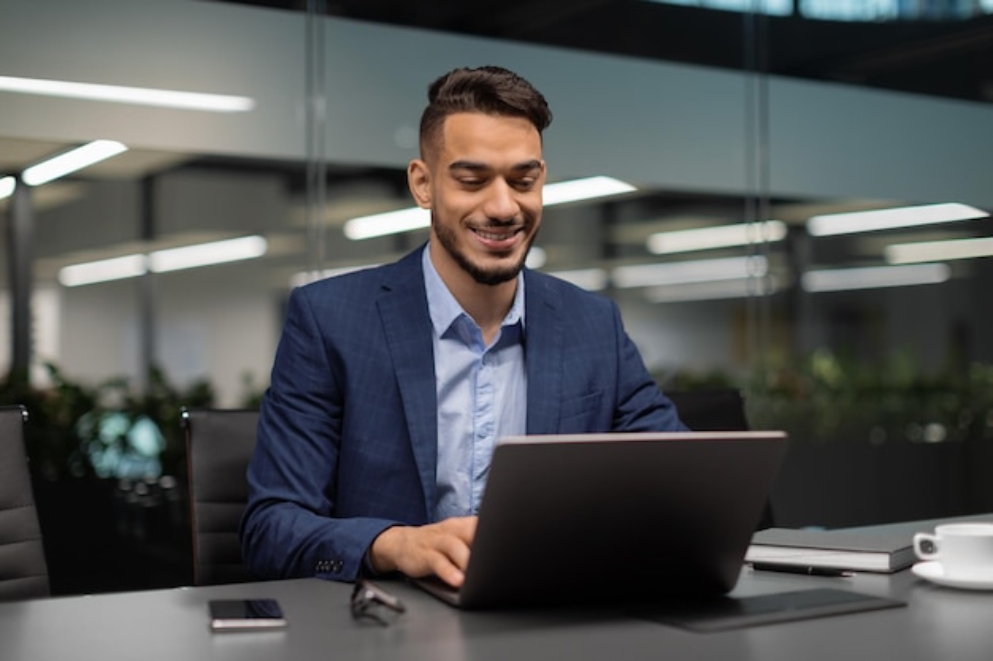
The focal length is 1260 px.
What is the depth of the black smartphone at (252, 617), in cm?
145.2
